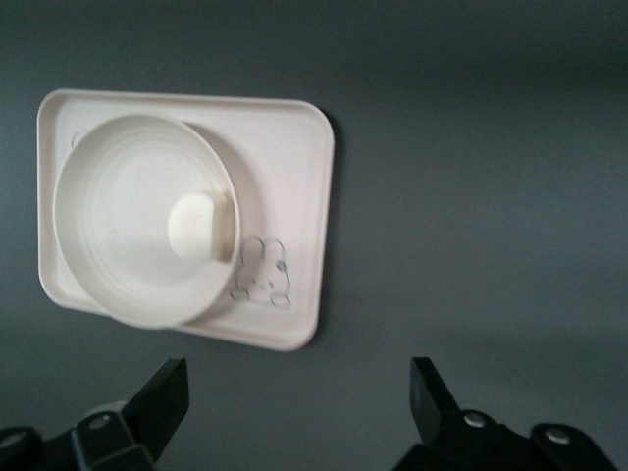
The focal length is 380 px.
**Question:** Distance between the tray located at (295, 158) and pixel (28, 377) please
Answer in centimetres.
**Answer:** Just about 40.6 cm.

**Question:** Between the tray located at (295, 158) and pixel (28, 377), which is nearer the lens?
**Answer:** Looks like the tray located at (295, 158).

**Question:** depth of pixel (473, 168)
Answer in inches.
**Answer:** Estimated at 12.0 in.

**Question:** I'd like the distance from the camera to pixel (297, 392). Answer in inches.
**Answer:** The camera is 14.3 in from pixel (297, 392).

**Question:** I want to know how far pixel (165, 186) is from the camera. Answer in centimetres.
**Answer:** It's about 36.6 cm away.

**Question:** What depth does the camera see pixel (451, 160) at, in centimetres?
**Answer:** Somewhere near 30.8 cm.

